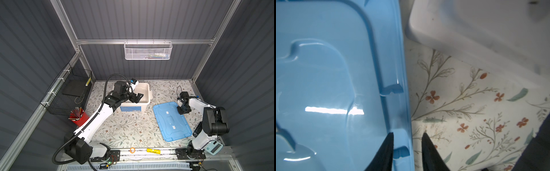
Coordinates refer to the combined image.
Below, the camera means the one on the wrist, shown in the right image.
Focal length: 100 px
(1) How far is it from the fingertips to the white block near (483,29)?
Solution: 4.6 inches
